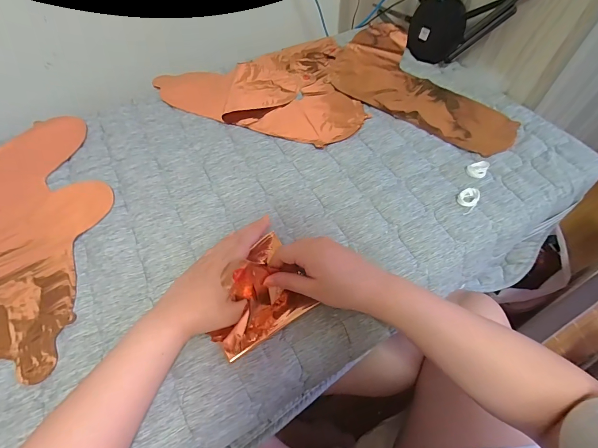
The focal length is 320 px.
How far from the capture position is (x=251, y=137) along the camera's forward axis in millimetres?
547

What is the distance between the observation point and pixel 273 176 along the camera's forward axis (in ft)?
1.656

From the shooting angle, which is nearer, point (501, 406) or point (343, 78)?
point (501, 406)

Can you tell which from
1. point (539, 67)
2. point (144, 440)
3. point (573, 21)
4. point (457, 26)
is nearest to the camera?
point (144, 440)

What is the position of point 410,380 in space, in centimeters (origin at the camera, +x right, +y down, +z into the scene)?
(19.1, 27.0, 54.2)

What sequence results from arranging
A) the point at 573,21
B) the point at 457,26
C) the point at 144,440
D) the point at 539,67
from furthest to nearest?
the point at 457,26
the point at 539,67
the point at 573,21
the point at 144,440

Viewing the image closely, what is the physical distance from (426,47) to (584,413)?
627 mm

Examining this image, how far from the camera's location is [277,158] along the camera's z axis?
0.523 meters

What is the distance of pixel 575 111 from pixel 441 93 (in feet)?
1.227

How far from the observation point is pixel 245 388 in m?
0.346

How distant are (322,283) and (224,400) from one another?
0.164m

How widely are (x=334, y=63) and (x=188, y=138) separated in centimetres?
33.7

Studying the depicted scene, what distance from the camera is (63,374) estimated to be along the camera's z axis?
0.353 m

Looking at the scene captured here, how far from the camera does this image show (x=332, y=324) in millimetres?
379

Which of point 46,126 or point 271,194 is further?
point 46,126

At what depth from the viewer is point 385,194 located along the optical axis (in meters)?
0.471

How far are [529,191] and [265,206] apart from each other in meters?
0.389

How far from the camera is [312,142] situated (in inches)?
20.96

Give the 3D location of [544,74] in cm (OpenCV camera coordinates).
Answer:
(40.9, -24.9, 52.6)

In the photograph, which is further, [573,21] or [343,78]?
[343,78]

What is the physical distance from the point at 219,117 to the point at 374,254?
0.375m

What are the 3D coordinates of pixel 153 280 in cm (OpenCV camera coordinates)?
(-19.1, 7.4, 41.5)

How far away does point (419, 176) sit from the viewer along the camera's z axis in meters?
0.491
